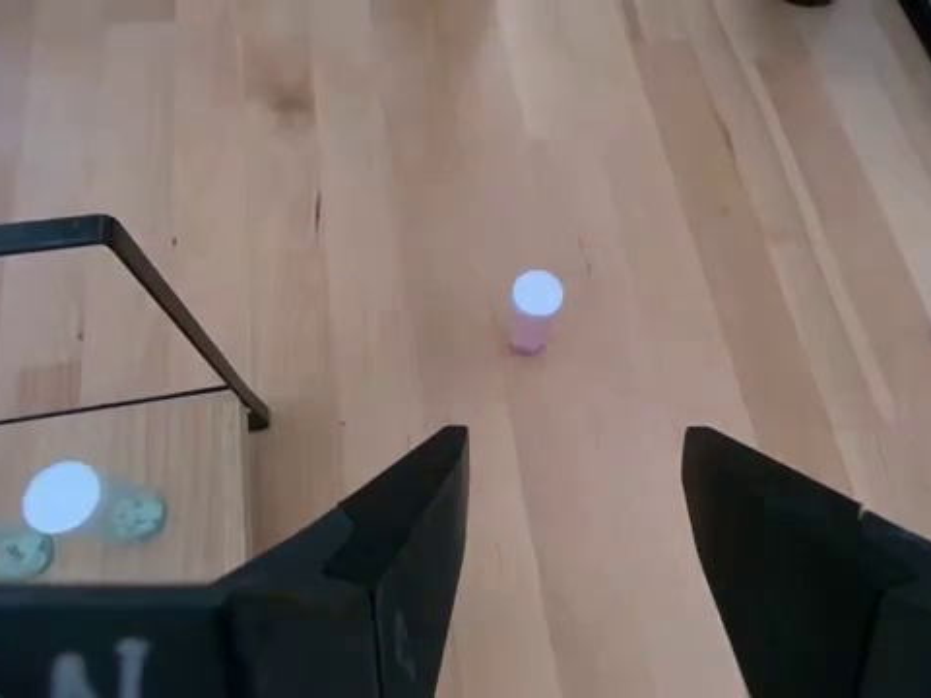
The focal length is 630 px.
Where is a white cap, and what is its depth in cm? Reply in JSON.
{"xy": [64, 487], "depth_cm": 23.0}
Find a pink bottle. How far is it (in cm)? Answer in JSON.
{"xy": [536, 289], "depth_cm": 32.6}
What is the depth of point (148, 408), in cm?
30.6
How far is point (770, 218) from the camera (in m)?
0.429
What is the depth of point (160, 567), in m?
0.280
